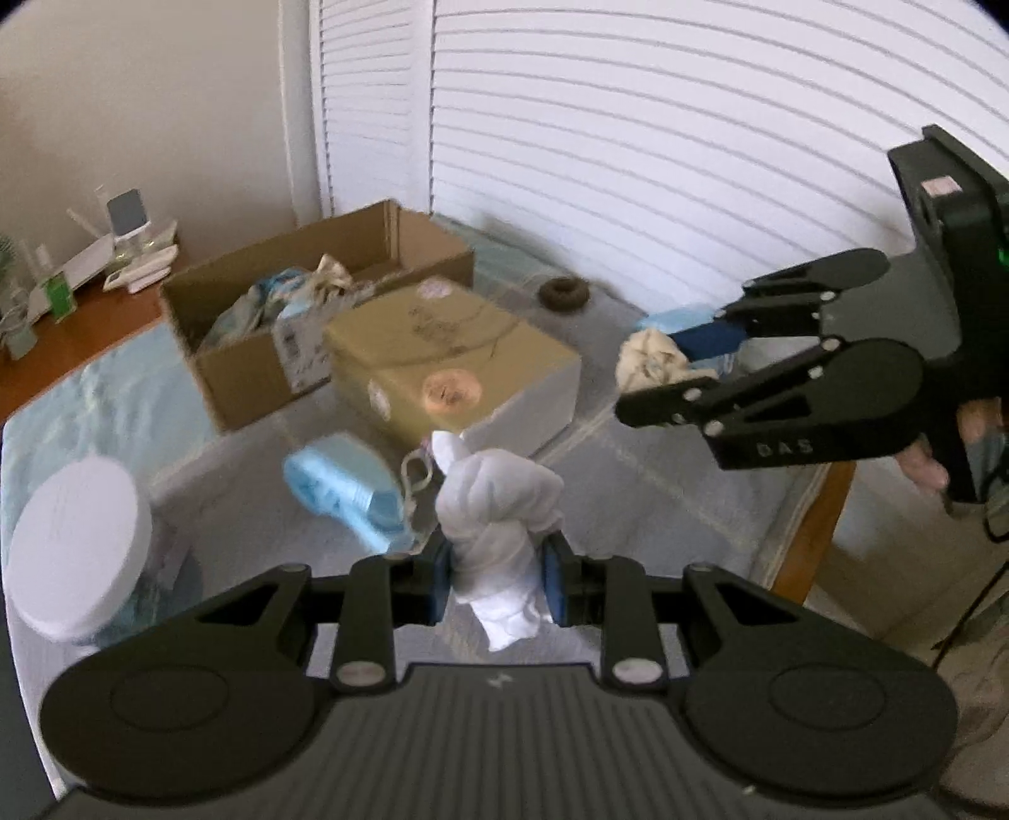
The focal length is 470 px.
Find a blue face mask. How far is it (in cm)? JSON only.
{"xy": [338, 477], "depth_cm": 21.7}
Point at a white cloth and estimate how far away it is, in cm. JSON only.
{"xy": [495, 505], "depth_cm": 13.2}
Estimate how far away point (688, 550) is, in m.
0.240
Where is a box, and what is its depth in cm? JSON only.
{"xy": [429, 357], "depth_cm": 24.8}
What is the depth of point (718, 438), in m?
0.151
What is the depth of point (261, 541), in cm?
23.1
